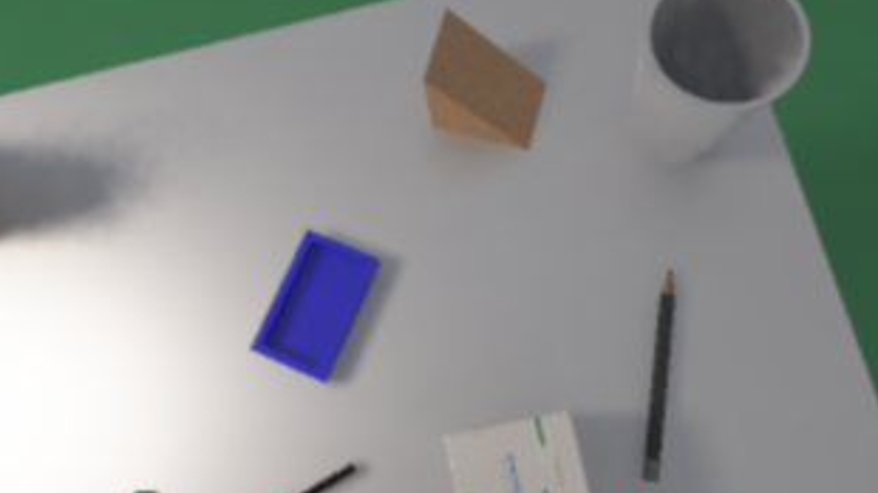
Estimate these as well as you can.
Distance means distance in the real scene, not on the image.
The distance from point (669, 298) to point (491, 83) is 0.144 m.
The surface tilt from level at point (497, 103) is 46°.
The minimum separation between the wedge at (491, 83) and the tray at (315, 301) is 0.082 m.
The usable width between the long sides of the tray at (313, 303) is 0.032 m.
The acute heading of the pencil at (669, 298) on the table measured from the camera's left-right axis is 81°.
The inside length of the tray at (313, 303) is 0.060 m.
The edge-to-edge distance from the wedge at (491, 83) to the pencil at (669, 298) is 0.098 m.
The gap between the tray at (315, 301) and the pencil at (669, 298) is 0.146 m.
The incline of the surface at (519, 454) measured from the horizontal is 0°.
